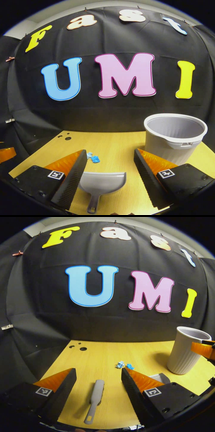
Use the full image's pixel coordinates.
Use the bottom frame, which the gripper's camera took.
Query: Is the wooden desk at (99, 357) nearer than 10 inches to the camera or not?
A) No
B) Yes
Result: A
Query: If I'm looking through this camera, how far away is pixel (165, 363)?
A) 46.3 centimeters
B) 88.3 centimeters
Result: A
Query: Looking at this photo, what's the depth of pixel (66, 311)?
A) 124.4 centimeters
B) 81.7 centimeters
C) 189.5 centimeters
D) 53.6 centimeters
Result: D
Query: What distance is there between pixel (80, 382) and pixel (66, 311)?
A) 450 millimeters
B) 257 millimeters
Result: A
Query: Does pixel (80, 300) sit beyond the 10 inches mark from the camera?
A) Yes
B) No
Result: A
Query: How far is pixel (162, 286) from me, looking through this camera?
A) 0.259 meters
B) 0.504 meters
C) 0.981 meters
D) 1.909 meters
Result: B
